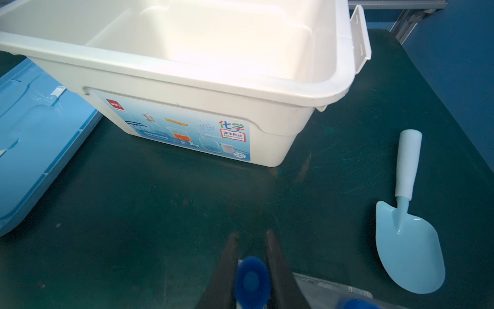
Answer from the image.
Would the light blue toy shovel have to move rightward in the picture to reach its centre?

no

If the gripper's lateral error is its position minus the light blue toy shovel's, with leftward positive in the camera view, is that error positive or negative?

positive

